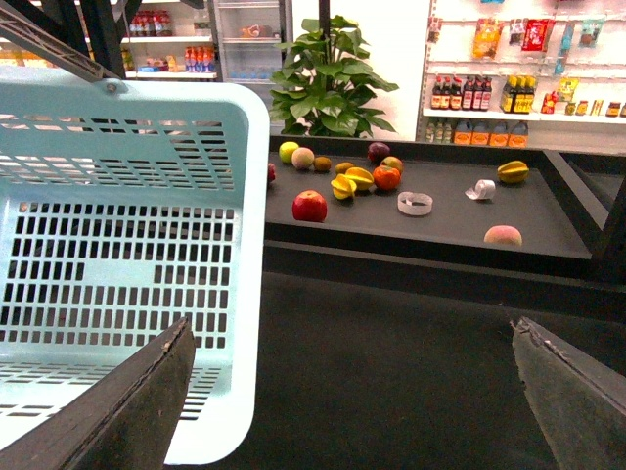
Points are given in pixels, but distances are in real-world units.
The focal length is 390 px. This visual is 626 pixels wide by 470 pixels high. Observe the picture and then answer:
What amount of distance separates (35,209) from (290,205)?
29.25 inches

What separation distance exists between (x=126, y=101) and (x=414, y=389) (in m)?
0.527

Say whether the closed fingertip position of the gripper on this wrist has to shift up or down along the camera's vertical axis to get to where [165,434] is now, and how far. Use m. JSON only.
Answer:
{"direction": "down", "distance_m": 0.019}

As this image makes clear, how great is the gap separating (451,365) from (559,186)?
0.846 meters

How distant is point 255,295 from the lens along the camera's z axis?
25.5cm

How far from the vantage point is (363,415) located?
54.9 cm

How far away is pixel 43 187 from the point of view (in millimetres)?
459

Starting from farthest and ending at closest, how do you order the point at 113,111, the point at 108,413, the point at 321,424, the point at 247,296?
1. the point at 321,424
2. the point at 113,111
3. the point at 247,296
4. the point at 108,413

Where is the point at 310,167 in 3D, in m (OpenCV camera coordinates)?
(-0.008, -0.259, 1.411)

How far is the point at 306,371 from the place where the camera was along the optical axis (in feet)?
2.014

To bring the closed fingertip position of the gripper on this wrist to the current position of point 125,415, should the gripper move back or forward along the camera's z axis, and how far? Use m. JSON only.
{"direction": "back", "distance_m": 0.031}

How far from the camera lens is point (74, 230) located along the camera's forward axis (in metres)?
0.482

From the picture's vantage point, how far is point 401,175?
53.03 inches

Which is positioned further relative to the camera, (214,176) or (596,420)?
(214,176)

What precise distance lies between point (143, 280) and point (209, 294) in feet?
0.266

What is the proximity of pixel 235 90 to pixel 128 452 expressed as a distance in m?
0.269

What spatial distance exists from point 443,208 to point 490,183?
6.86 inches

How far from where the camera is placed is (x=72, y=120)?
322 millimetres

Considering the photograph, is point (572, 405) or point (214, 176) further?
point (214, 176)

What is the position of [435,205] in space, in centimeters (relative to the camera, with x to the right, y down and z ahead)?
(36.4, -10.2, 115.3)

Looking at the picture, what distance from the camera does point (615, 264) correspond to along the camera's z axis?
0.708m

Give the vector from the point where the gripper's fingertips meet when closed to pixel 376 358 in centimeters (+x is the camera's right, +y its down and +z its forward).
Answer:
(9.5, 17.2, 53.3)

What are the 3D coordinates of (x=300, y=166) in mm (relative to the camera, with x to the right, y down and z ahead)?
(-43, -261, 1404)

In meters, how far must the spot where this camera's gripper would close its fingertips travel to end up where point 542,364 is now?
0.046

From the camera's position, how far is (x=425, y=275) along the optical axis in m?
0.753

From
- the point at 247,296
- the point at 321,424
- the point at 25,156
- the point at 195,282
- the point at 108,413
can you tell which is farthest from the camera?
the point at 321,424

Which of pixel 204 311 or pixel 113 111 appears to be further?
pixel 204 311
